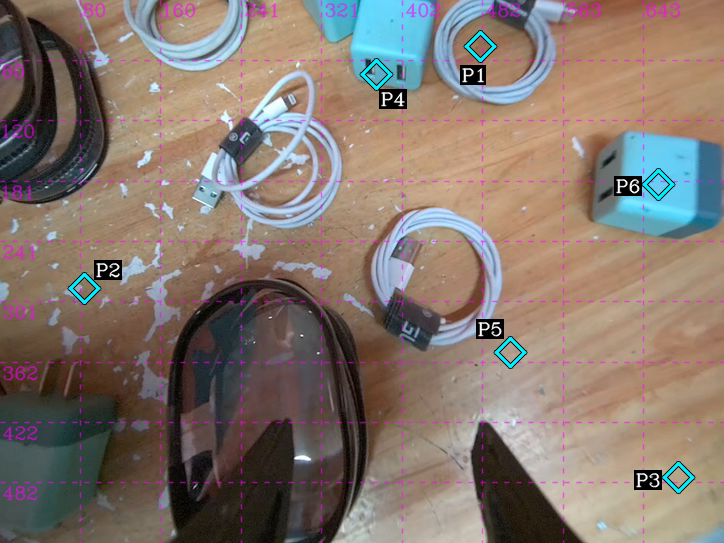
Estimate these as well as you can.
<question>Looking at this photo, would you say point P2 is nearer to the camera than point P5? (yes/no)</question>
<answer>no</answer>
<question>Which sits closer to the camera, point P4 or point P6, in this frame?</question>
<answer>point P6</answer>
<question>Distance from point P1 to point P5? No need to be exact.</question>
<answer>17 cm</answer>
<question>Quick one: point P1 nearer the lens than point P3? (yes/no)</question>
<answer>no</answer>
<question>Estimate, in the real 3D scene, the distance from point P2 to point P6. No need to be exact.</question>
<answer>29 cm</answer>
